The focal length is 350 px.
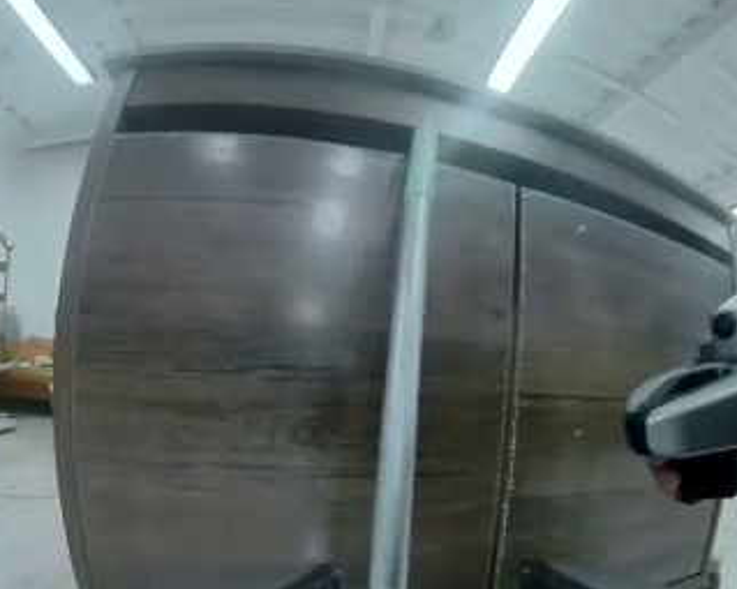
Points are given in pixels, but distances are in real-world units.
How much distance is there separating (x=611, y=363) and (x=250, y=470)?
355 millimetres

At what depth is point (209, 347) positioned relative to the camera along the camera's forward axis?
0.848 feet

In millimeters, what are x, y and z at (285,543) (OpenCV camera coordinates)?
(-74, 193, 232)

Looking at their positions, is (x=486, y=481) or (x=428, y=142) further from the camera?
(x=428, y=142)

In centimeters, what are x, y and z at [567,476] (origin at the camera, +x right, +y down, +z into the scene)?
(19.3, 17.2, 27.1)

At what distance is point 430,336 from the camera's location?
0.28 meters

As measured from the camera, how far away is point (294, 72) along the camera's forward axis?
0.31 metres

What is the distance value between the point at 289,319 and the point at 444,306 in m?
0.13

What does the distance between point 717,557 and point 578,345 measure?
0.82m

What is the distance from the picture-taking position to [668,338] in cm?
31.7

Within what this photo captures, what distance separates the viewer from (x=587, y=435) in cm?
28.2

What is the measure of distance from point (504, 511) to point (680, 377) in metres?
0.20

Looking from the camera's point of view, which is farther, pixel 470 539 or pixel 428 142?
pixel 428 142

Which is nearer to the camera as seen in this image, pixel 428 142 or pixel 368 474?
pixel 368 474

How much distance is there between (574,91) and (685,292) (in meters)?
3.10

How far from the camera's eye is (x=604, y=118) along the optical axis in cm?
255.8

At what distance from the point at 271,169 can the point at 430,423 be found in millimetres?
248

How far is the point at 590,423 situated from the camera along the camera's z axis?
28.5 cm

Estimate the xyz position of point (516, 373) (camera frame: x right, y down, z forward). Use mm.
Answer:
(132, 67, 287)

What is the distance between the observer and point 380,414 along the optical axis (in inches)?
10.37

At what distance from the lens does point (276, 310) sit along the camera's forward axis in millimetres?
271
